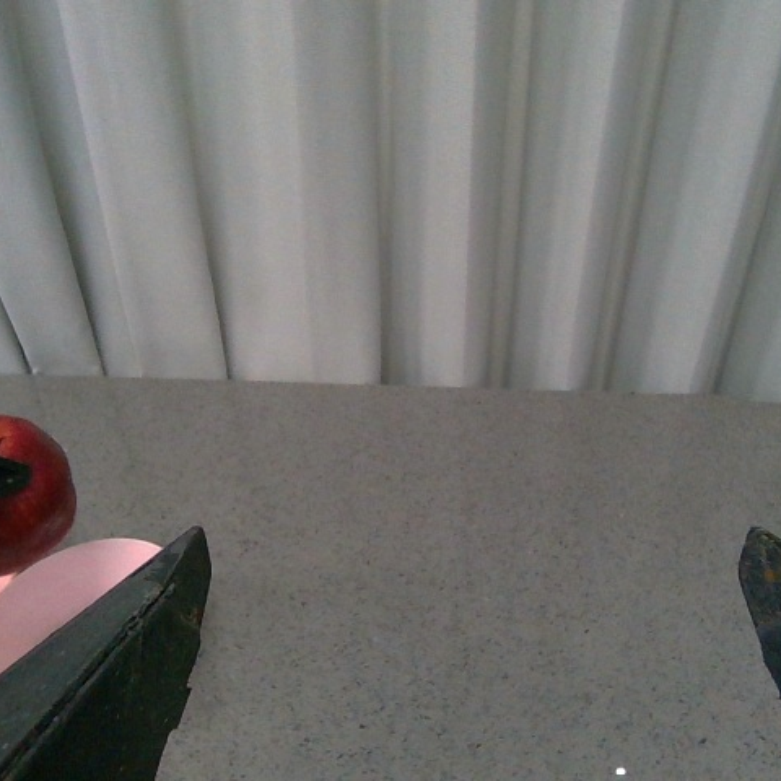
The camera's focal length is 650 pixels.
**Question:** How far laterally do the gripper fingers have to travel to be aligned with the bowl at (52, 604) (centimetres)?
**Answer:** 24.1 centimetres left

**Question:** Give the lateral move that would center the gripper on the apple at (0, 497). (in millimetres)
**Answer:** 183 millimetres left

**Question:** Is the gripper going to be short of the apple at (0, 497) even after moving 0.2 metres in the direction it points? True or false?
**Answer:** false

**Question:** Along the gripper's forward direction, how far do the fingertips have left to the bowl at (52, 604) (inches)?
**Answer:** 8.6 inches

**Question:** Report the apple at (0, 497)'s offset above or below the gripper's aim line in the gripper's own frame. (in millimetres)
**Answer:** 105 millimetres down

